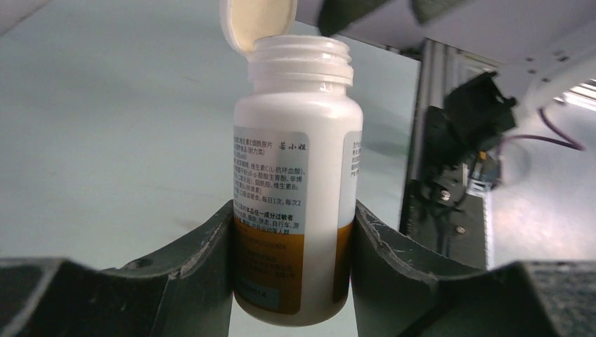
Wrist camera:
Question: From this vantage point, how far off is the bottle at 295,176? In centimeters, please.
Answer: Maybe 9.8 centimeters.

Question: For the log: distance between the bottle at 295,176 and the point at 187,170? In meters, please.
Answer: Somewhere around 0.364 meters.

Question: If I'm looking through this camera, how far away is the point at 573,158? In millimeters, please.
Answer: It's roughly 557 millimeters from the lens.

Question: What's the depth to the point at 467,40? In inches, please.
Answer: It's about 25.5 inches away.

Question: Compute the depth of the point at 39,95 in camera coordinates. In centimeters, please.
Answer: Maybe 45.1 centimeters.

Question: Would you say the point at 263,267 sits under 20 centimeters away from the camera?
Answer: Yes

